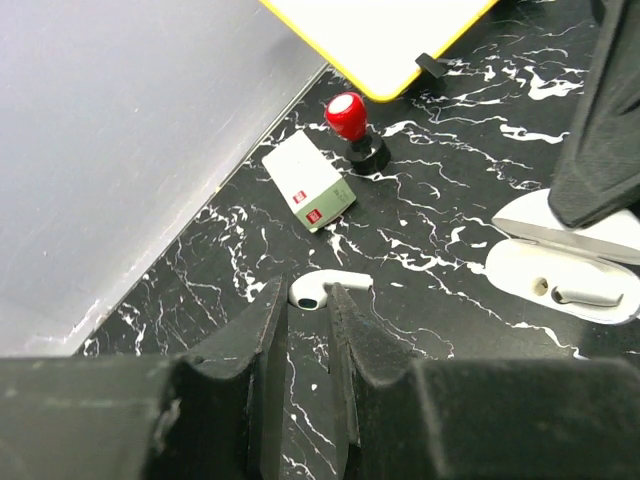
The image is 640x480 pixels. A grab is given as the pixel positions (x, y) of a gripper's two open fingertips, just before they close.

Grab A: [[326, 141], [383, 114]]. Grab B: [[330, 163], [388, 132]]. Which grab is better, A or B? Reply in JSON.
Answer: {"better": "A", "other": "misses"}

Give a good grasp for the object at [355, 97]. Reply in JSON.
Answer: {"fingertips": [[331, 144], [376, 111]]}

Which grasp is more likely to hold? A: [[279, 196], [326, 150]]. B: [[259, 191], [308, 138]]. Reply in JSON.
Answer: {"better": "A", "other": "slips"}

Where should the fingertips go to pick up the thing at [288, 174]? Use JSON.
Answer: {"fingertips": [[277, 202], [327, 146]]}

